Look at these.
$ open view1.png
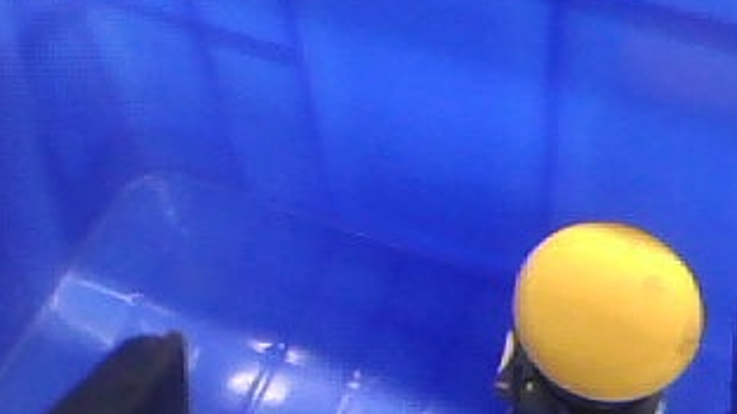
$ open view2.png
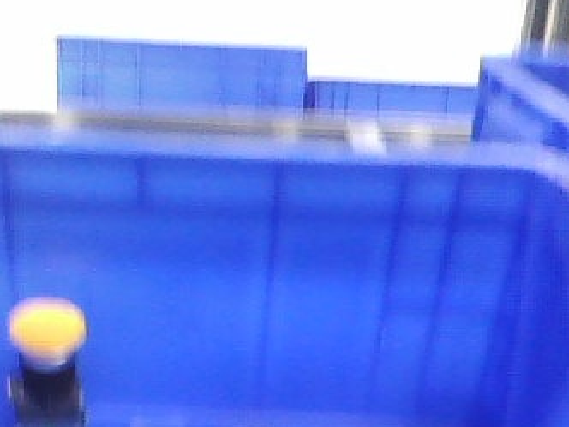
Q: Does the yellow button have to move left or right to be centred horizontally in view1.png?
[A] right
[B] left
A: B
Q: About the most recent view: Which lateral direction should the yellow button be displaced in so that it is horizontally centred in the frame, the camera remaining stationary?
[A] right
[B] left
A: A
